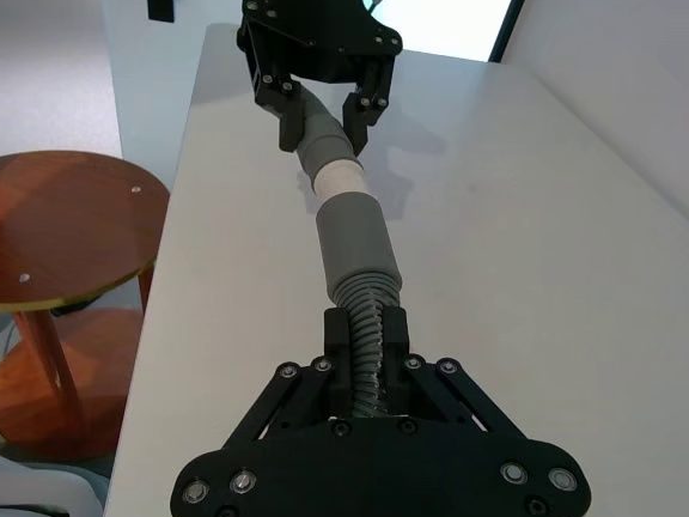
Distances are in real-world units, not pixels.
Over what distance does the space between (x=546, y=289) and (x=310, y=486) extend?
12.34 inches

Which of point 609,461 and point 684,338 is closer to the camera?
point 609,461

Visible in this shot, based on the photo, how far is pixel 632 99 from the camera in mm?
594

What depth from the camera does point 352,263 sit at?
0.178 metres

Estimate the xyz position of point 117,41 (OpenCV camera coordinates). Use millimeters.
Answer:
(-441, -423, 914)

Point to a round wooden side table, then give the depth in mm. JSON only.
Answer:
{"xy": [46, 230], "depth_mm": 813}

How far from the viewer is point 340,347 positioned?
0.518ft

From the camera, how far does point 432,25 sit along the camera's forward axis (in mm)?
934

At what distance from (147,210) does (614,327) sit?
32.14 inches

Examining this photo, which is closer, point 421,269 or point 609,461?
point 609,461

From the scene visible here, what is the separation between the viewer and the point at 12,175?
0.918 metres

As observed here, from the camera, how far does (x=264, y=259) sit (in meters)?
0.334

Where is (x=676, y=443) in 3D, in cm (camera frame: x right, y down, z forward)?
(19.2, 10.7, 26.7)

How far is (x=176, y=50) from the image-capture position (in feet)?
3.046

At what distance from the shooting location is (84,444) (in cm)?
107.7

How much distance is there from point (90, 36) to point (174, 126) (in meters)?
0.710

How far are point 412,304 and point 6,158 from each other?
997 mm
